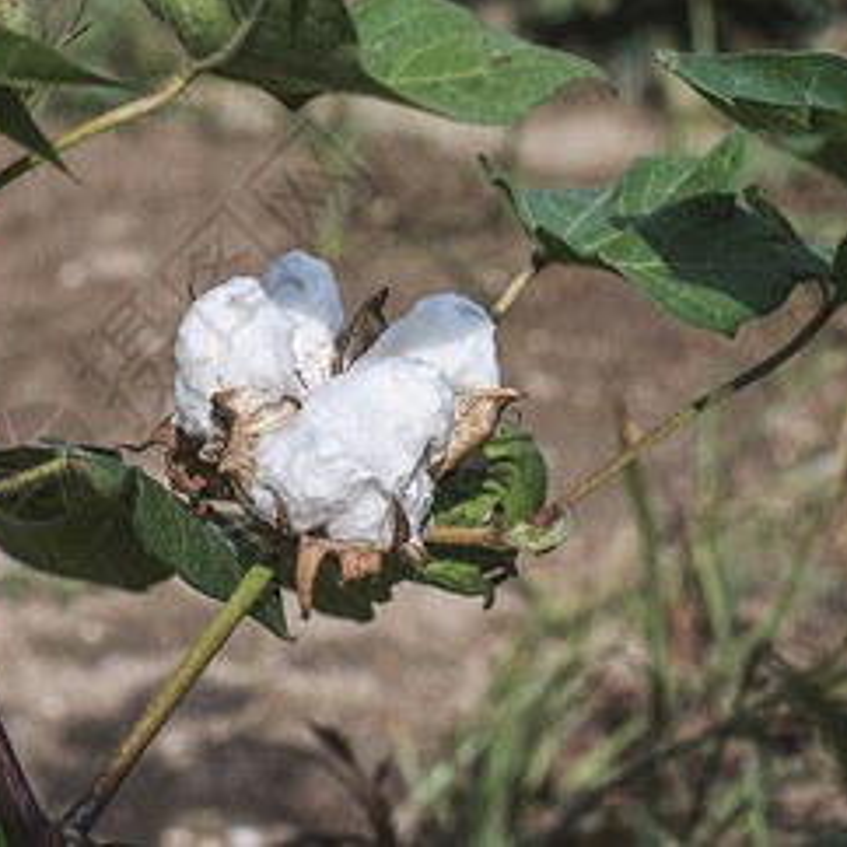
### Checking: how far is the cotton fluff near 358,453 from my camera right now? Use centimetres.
48.5

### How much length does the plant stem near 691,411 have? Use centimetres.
7.9

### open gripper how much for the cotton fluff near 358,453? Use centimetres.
3.2

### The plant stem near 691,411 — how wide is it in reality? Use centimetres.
0.3

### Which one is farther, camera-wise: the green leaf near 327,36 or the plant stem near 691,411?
plant stem

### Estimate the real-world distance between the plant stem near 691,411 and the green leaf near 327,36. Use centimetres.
15.3

